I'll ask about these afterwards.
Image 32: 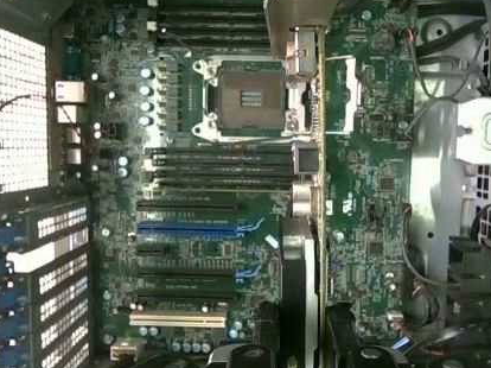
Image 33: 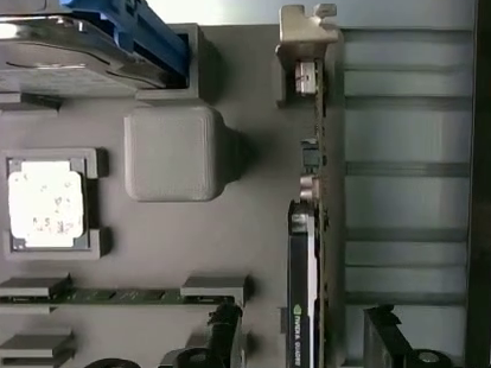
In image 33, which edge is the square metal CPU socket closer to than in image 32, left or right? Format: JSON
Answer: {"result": "left"}
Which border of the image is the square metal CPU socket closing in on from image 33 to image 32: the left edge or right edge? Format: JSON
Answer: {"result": "right edge"}
